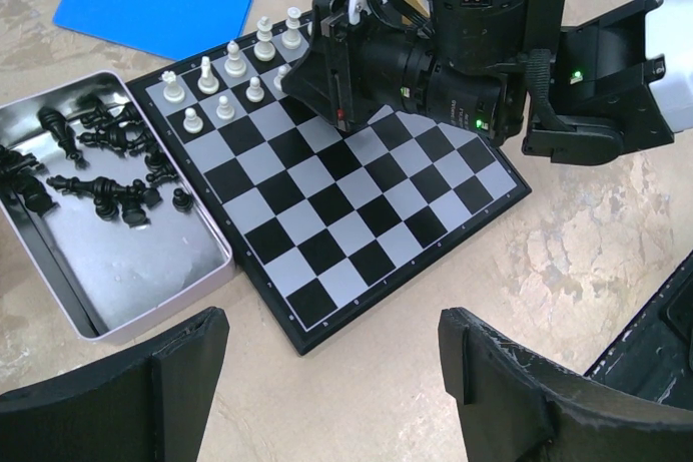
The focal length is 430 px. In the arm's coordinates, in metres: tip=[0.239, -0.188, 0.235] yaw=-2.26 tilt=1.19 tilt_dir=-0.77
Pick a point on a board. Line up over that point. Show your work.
Board: at (340, 207)
Where the gripper would land: (297, 367)
Offset right in the image ≈ 0.030 m
Offset up in the image ≈ 0.136 m
Image right, in the arm's axes = (cos(yaw), sin(yaw)) = (cos(-2.26), sin(-2.26)) = (-0.636, -0.772)
Image up, in the arm's axes = (-sin(yaw), cos(yaw)) = (0.772, -0.636)
Move = offset right × image right + offset up × image up = 0.030 × (-0.636, -0.772) + 0.136 × (0.772, -0.636) = (0.086, -0.110) m
Goal = tip + move = (0.239, -0.188) + (0.086, -0.110) = (0.325, -0.298) m
Distance to move = √(0.086² + (-0.110)²) = 0.140 m
Lined up to begin with (within 0.02 m)? 0.140 ≥ 0.02, so no
